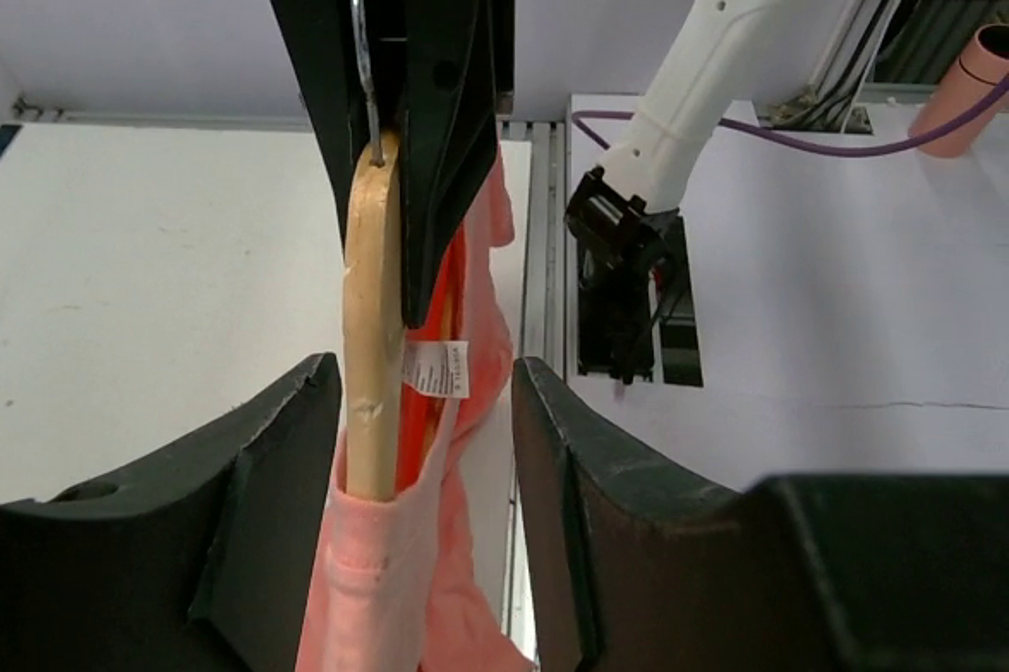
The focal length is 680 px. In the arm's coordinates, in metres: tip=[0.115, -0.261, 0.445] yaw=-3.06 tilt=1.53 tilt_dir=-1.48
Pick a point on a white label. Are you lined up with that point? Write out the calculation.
White label: pixel (435, 366)
Spot straight below the gripper: (466, 660)
Offset right in the image ≈ -0.004 m
Offset up in the image ≈ 0.059 m
Image right, in the arm's axes = (cos(yaw), sin(yaw)) = (cos(-3.06), sin(-3.06)) = (-0.997, -0.082)
Image up, in the arm's axes = (-sin(yaw), cos(yaw)) = (0.082, -0.997)
Move = offset right × image right + offset up × image up = -0.004 × (-0.997, -0.082) + 0.059 × (0.082, -0.997) = (0.009, -0.058) m
New position = tip + move = (0.115, -0.261) + (0.009, -0.058) = (0.124, -0.319) m
Distance to move = √(0.009² + (-0.058)²) = 0.059 m
Lined up (within 0.02 m)? 0.059 ≥ 0.02, so no
